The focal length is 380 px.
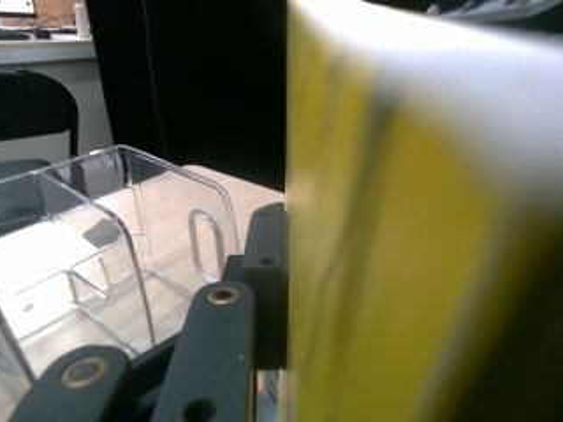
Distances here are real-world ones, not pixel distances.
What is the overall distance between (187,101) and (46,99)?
1.797 ft

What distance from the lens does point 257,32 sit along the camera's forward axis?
3.736ft

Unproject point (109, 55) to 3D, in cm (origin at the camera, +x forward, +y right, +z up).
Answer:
(128.2, -58.3, 53.0)

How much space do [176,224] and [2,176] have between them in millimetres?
1063

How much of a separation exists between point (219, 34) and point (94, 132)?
78.3 centimetres

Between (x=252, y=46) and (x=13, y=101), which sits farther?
(x=252, y=46)

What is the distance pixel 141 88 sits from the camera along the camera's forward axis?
4.489 feet

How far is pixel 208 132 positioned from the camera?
1.385 metres

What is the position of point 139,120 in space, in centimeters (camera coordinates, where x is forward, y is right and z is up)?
(141.0, -52.7, 33.7)

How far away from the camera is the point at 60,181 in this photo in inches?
12.43

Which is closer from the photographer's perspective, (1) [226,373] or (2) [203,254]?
(1) [226,373]

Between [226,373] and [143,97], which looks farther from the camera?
[143,97]

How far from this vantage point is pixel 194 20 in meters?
1.224

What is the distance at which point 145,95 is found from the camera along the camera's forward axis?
1.382 m

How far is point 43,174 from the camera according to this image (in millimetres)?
298

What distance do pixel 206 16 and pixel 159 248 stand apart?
3.429ft

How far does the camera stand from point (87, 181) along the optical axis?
339 millimetres

